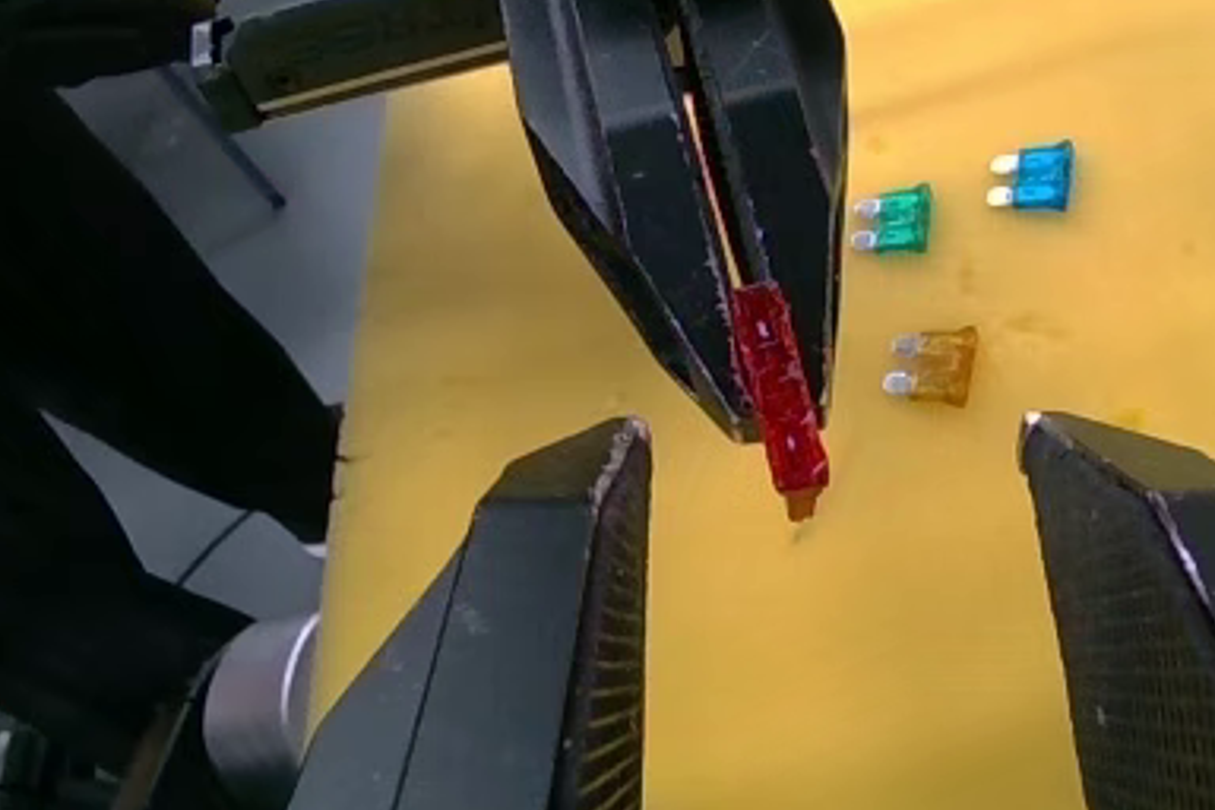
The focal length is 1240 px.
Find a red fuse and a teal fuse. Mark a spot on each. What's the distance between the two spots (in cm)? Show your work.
Red fuse: at (767, 343), depth ≈ 10.3 cm
Teal fuse: at (900, 213), depth ≈ 30.0 cm
Difference in the image plane ≈ 5.0 cm
Depth difference = 30.0 − 10.3 = 19.7 cm
Straight-line distance = √(difference in the image plane² + depth difference²) = √(5.0² + 19.7²) = 20.3 cm
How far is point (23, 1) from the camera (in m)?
0.298
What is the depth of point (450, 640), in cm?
6.8
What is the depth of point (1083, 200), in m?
0.291
